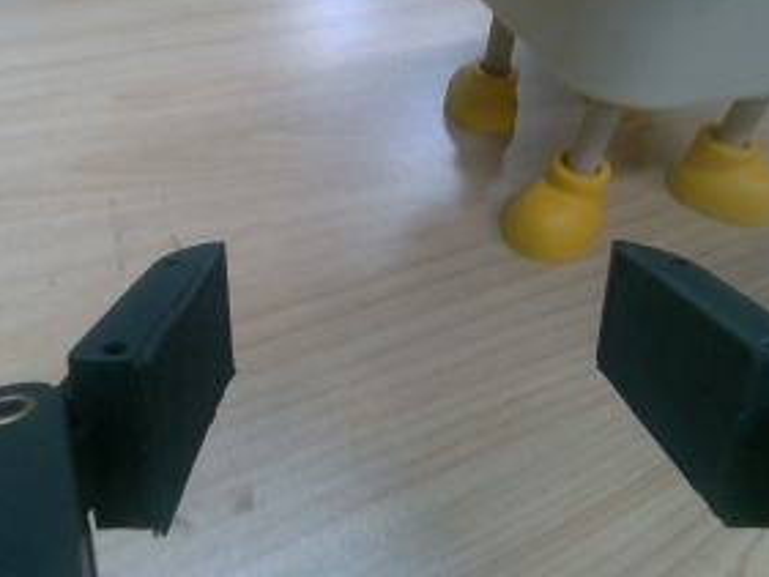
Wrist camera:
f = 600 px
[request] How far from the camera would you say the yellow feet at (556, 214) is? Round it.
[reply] The depth is 23 cm.
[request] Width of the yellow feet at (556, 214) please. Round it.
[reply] Probably around 4 cm.
